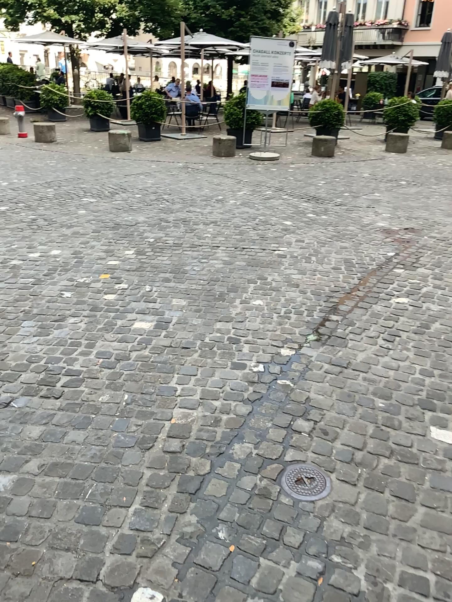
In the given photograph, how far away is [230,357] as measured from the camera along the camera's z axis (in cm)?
296

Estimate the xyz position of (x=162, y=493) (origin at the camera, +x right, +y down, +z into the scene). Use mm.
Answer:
(-243, 774, 1942)

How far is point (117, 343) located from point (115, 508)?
1.34 meters

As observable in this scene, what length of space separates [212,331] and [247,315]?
36cm

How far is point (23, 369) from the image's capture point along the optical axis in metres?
2.81

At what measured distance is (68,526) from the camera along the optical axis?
1778mm

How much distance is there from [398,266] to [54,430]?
331 cm

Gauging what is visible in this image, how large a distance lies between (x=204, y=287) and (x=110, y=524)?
2.38 metres

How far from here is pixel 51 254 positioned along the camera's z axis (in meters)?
4.68

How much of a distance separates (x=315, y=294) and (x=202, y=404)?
1710 mm

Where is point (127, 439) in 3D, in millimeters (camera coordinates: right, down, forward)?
(-438, 651, 2242)

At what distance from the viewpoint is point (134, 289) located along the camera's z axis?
392cm

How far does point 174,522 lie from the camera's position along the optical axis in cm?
182

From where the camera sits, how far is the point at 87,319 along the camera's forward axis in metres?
3.40

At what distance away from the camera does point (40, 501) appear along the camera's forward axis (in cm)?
188

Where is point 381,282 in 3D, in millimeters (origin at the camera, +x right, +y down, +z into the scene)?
(1295, -101, 4152)

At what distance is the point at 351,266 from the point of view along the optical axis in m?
4.48
